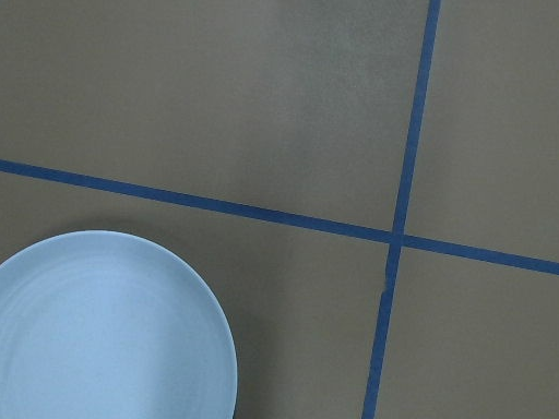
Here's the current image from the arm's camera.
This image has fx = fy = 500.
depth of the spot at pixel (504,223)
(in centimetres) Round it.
Roughly 43 cm
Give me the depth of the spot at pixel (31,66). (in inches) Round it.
Roughly 18 in
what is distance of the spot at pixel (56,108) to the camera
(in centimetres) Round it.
Roughly 46 cm
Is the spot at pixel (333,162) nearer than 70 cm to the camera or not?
Yep
